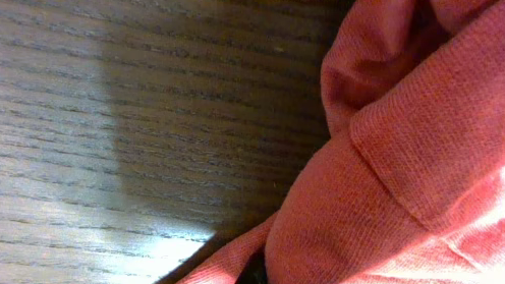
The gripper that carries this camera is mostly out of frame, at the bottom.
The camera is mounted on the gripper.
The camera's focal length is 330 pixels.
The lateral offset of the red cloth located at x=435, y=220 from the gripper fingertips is 0.04 meters to the right.
